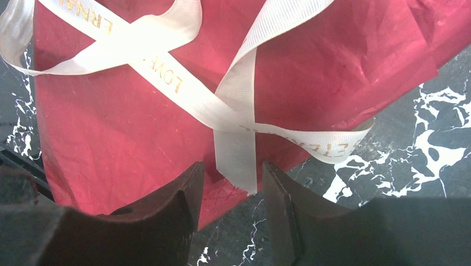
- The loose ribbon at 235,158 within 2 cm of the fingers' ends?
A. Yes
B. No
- A
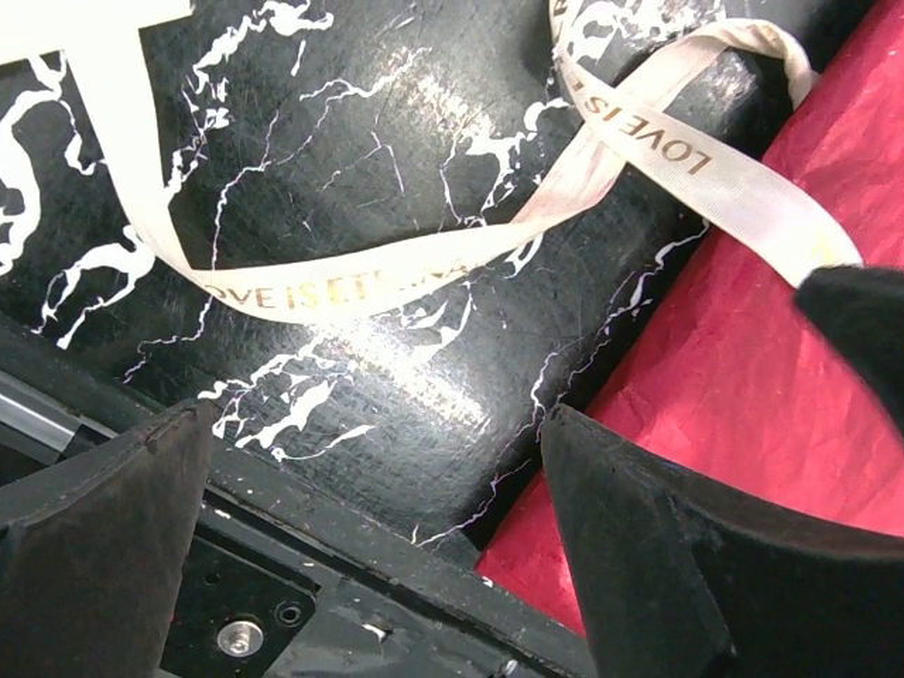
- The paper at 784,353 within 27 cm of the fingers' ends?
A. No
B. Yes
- B
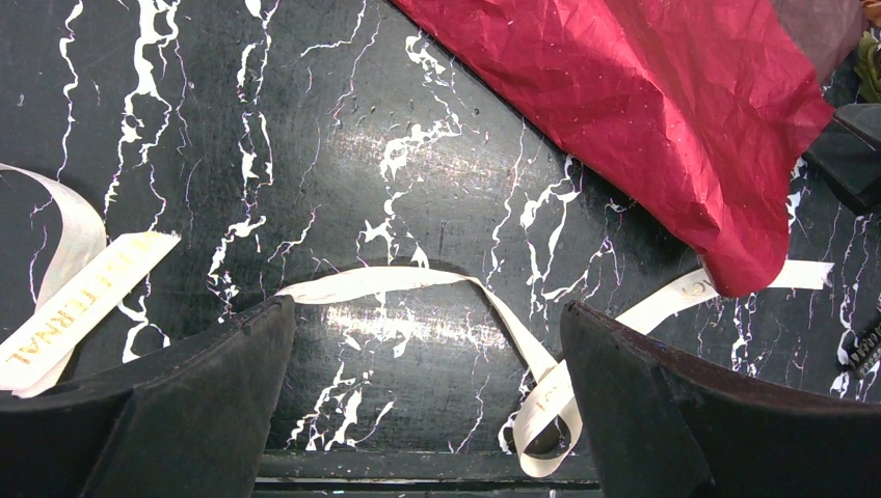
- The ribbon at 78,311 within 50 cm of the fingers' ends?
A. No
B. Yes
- B
